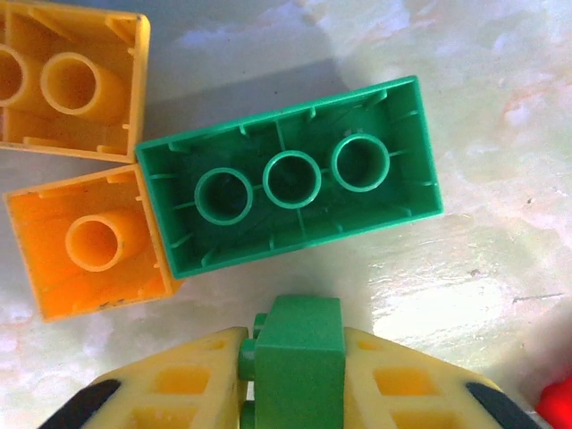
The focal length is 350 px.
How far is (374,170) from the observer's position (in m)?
0.085

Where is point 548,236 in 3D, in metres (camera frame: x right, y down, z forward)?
(0.079, 0.007, 0.105)

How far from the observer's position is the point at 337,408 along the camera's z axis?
0.234 feet

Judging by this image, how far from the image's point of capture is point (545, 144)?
10.2 cm

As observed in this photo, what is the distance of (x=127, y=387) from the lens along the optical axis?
62 millimetres

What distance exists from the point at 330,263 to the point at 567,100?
0.083 meters

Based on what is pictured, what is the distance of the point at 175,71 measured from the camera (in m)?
0.098

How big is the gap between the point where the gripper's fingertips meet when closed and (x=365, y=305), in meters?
0.026

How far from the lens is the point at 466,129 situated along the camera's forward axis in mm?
101

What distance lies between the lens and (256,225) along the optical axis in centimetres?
10.0

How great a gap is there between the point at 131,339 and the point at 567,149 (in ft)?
0.465

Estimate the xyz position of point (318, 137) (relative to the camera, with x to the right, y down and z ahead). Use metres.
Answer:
(0.009, -0.021, 0.098)

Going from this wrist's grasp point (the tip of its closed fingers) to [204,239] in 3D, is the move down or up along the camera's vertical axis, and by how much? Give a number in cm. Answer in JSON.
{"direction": "up", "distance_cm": 2.3}

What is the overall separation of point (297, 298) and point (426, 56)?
0.078m

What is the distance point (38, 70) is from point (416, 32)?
9.7 cm

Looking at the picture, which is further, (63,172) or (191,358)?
(63,172)

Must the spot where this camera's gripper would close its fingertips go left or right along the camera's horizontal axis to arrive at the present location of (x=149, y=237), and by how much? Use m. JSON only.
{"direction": "left", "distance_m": 0.039}

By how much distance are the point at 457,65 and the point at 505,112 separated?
0.020 meters

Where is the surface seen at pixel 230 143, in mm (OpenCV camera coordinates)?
(-15, -20, 97)

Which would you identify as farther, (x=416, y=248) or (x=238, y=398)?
(x=416, y=248)

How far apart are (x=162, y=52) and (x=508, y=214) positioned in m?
0.111

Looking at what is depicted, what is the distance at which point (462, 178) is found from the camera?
0.102 metres

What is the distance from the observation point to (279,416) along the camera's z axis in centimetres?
7.3

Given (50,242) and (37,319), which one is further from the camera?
(37,319)

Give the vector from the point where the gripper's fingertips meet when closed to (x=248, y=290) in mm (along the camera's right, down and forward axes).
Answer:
(-12, -7, 10)
